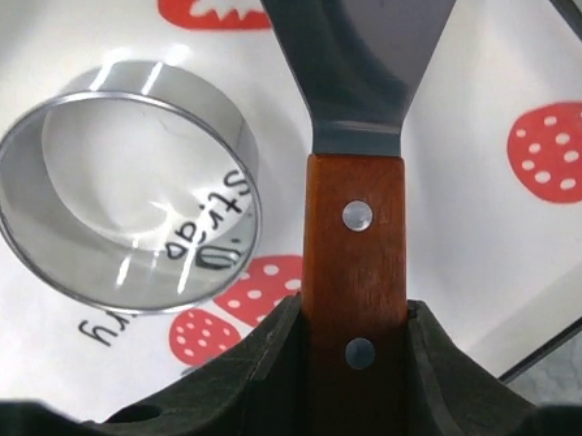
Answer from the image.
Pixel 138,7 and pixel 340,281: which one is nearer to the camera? pixel 340,281
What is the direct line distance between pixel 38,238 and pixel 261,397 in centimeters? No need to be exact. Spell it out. fifteen centimetres
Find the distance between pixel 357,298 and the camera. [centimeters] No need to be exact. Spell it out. thirteen centimetres
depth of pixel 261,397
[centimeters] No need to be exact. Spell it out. eight centimetres
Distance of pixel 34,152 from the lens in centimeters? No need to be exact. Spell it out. twenty-one centimetres
